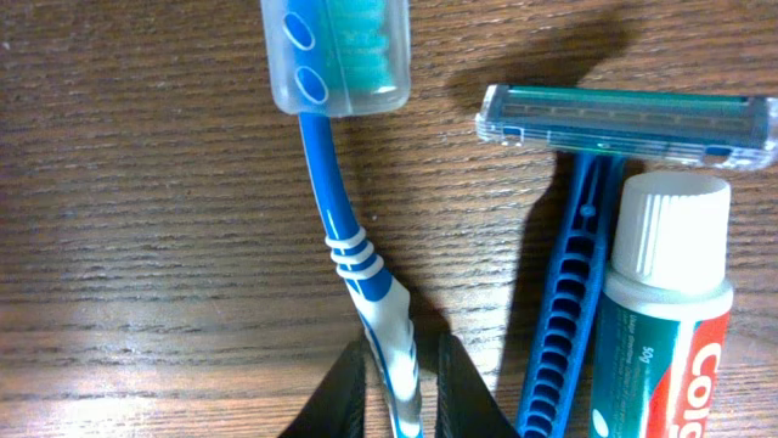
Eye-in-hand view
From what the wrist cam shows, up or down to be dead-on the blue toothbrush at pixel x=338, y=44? up
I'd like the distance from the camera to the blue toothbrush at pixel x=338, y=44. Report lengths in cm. 6.4 cm
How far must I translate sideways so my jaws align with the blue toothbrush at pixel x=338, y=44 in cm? left 0.7 cm
